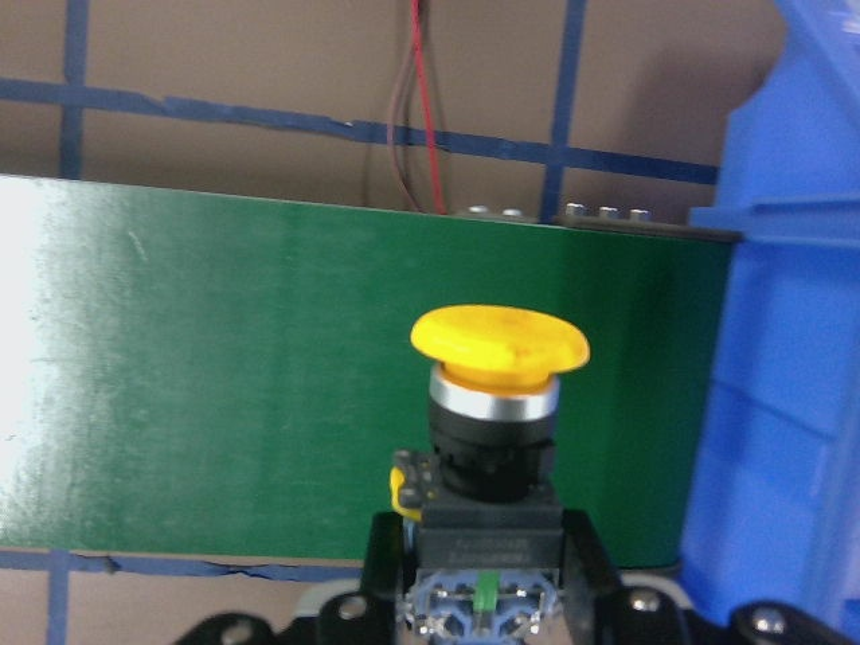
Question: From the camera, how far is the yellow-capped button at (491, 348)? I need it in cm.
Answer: That's 14.1 centimetres.

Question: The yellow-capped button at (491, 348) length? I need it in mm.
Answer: I'd guess 41 millimetres.

